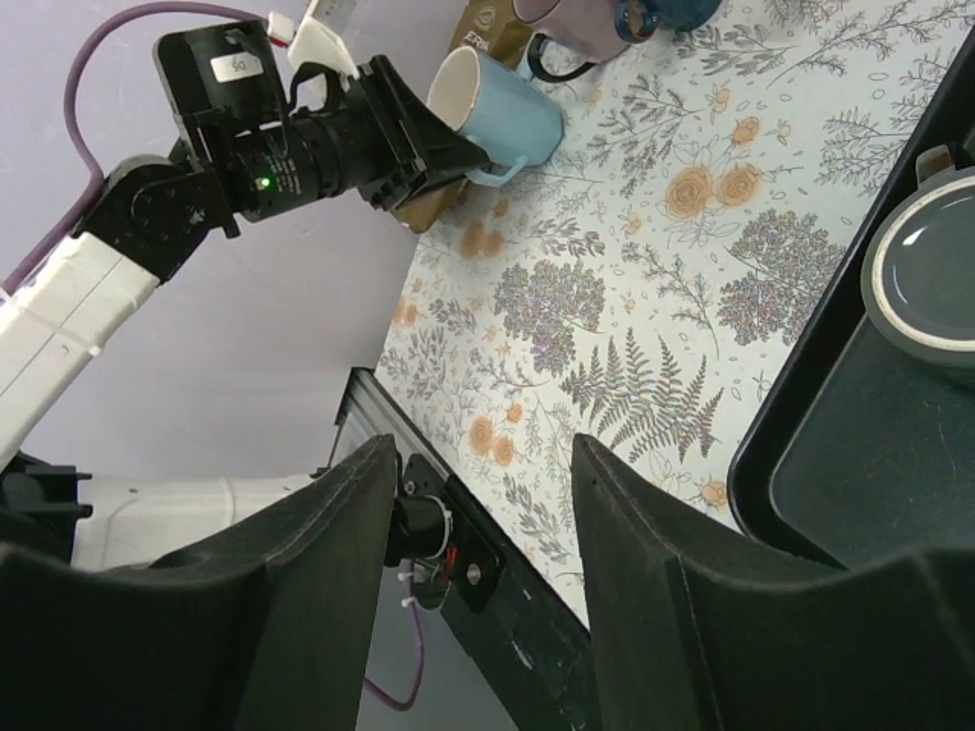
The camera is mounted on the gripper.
Question: Laying a cloth over one half of the frame, left or right, which half leaves the part of the black tray at [850, 472] uncovered?
Answer: left

Question: To grab the black tray at [850, 472], should the gripper move toward the left or right side of the image?
Answer: right

